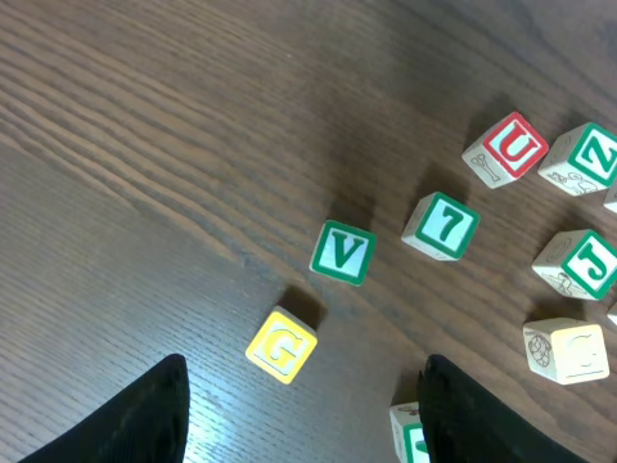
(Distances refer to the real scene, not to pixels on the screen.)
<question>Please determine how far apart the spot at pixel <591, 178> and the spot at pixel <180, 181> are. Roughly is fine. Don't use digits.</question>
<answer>twenty-five centimetres</answer>
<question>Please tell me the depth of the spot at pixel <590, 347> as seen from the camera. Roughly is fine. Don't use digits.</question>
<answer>twenty-three centimetres</answer>
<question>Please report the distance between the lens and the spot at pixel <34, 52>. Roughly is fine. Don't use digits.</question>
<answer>twenty-seven centimetres</answer>
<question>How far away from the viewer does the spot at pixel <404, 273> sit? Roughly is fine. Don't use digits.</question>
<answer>twenty-six centimetres</answer>
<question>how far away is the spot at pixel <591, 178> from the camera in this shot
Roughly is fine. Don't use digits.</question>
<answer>twenty-four centimetres</answer>
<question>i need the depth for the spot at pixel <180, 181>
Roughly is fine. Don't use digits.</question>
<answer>twenty-six centimetres</answer>
